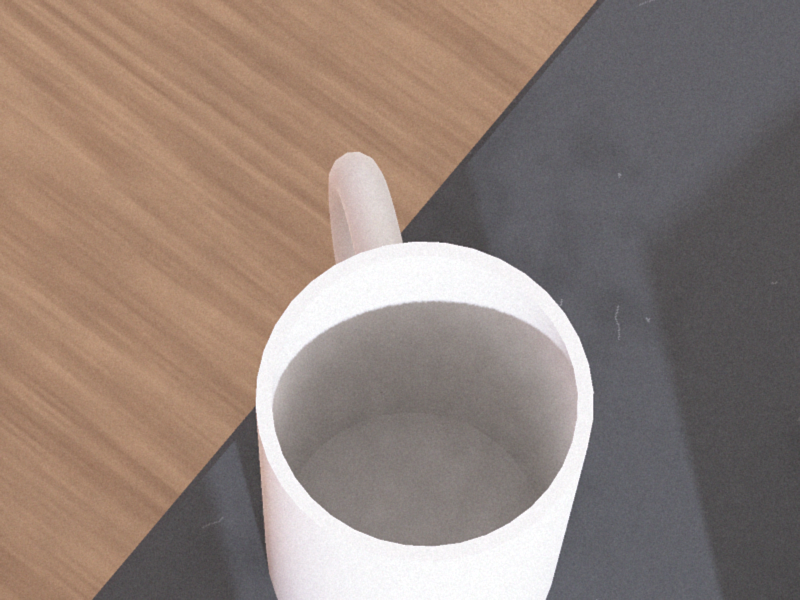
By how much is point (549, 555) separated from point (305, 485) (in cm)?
7.9

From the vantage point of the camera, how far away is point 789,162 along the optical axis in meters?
0.708

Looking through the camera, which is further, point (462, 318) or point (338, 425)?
point (338, 425)

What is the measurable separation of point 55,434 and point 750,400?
67.3 cm

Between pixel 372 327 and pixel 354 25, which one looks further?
pixel 354 25

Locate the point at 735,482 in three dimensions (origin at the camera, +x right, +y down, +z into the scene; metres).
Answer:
(0.076, 0.042, 0.679)

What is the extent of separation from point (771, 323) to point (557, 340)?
0.392ft

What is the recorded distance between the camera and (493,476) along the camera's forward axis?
674mm

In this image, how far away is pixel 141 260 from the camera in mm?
1347

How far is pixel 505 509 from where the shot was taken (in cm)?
67.1

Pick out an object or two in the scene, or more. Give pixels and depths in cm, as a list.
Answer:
- mug (417, 418): 67.9 cm

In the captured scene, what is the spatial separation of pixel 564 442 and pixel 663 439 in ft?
0.250

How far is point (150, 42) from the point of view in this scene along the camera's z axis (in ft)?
4.546

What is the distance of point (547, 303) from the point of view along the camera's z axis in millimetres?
586

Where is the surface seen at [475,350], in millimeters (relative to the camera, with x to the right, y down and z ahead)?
(16, 11, 632)

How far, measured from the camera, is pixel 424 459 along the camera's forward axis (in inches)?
26.58

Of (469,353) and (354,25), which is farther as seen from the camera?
(354,25)

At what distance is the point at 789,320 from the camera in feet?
2.275
